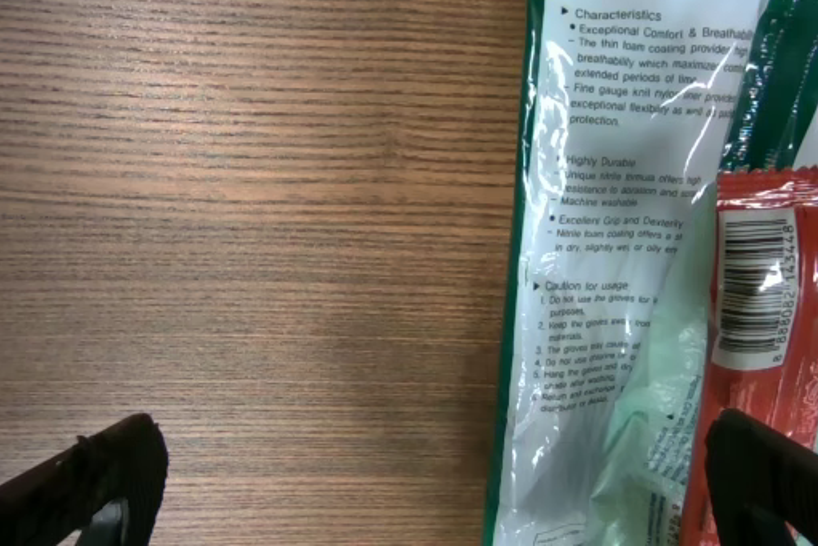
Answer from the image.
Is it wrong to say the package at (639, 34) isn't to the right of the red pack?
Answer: no
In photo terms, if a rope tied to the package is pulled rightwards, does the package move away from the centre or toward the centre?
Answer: away from the centre
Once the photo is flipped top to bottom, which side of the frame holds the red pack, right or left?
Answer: right
